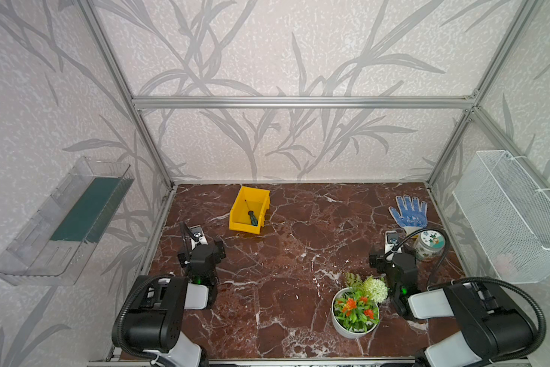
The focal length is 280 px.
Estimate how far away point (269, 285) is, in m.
0.93
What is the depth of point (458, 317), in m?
0.50
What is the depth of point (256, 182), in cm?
127.5
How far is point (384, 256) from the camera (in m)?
0.82
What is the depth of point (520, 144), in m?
0.81
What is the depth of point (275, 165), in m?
1.21
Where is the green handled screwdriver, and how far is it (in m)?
(254, 220), 1.069 m
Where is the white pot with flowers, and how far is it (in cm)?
(355, 308), 69.0 cm
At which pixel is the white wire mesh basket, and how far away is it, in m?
(527, 238), 0.638 m
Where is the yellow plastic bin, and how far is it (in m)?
(247, 199), 1.169 m
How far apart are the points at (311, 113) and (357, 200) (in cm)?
41.3
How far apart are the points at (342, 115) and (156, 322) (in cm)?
89.3
